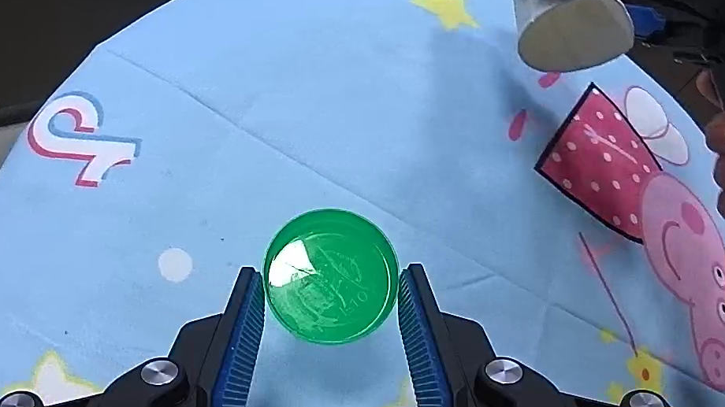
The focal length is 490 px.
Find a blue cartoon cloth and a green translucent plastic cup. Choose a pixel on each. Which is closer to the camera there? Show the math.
Blue cartoon cloth: at (373, 87), depth: about 25.8 cm
Green translucent plastic cup: at (329, 271), depth: about 12.3 cm
Comparison: 12.3 < 25.8
Closer: green translucent plastic cup
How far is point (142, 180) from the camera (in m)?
0.19
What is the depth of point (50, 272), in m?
0.16
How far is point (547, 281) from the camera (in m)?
0.22
